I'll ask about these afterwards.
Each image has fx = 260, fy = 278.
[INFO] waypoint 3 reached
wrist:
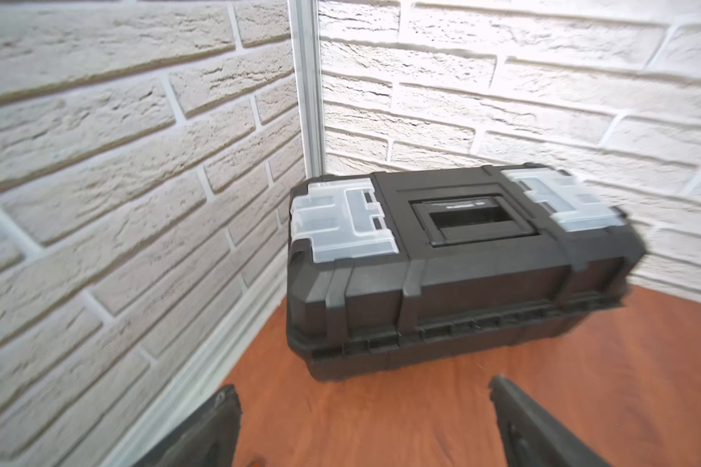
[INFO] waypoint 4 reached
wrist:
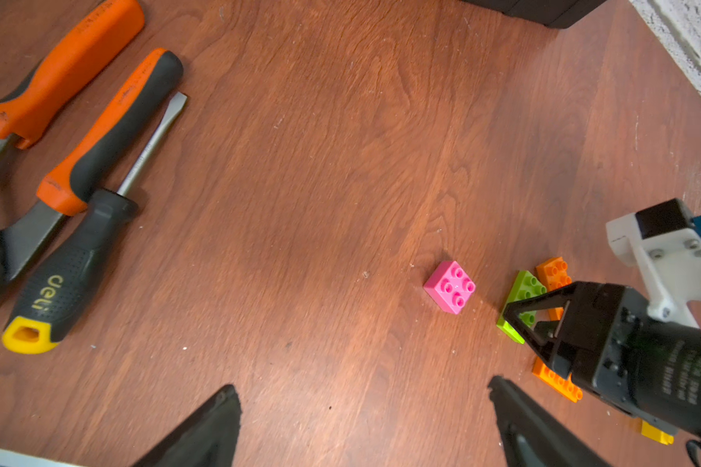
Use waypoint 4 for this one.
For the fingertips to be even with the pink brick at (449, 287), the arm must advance 12cm.
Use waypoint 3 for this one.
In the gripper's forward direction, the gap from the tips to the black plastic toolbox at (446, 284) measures 14cm.
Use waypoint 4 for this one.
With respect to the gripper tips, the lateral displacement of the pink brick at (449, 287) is 7cm to the right.
